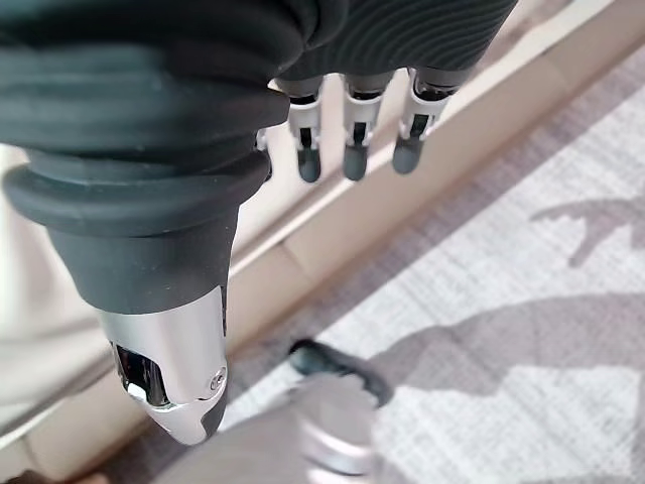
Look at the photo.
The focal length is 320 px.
### I want to know how far pixel (38,444) is from pixel (617,52). Answer in m.
0.955

### I want to know how far pixel (491,206) is from pixel (363,442). Answer in m.
0.523

### I want to know how far pixel (601,435) is from pixel (109,245). Answer in m.
0.683

### Estimate how far from the lens pixel (165,296) is. Answer in m.
0.062

### Which of pixel (491,206) and pixel (617,52) is at the greater distance from the camera?
pixel (491,206)

### Pixel (601,435) — depth, in m?
0.469

